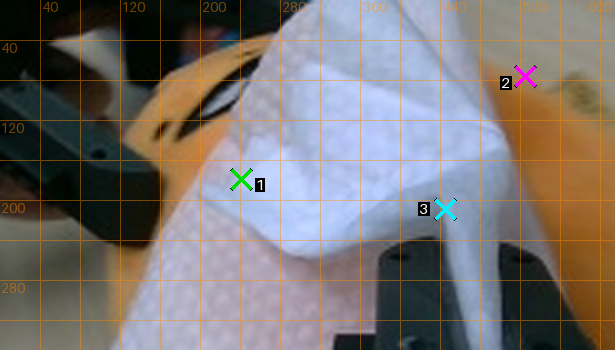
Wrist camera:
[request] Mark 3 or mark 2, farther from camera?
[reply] mark 2
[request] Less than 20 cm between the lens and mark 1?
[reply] yep
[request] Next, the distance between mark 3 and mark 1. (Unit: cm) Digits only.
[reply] 4.2
